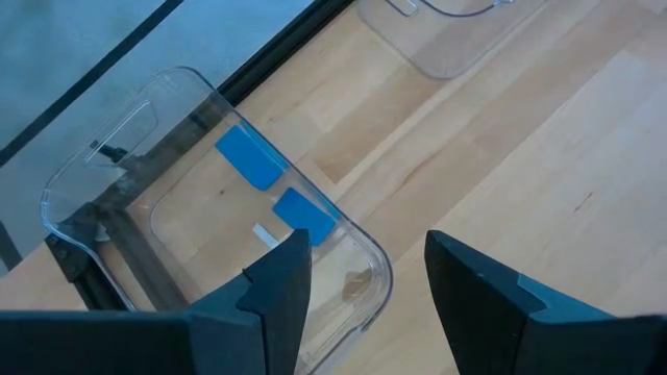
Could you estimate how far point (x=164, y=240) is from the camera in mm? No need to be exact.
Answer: That's 361 millimeters.
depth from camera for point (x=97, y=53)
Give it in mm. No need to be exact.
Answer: About 1409 millimeters from the camera.
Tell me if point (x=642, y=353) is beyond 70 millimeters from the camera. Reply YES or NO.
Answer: NO
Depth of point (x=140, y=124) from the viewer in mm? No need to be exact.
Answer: It's about 314 millimeters away.
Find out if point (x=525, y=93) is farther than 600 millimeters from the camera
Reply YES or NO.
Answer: NO
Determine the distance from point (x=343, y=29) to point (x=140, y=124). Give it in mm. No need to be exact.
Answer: Approximately 240 millimeters.
